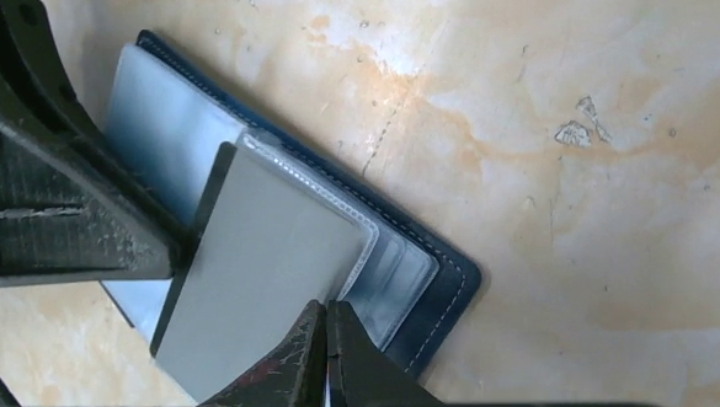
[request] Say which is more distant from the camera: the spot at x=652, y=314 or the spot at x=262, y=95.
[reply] The spot at x=262, y=95
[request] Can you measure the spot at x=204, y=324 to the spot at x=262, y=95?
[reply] Approximately 79 mm
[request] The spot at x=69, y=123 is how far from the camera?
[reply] Approximately 188 mm
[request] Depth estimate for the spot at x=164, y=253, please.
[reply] Approximately 159 mm
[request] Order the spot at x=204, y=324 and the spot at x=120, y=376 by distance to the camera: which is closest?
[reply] The spot at x=204, y=324
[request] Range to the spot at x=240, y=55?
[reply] Approximately 186 mm
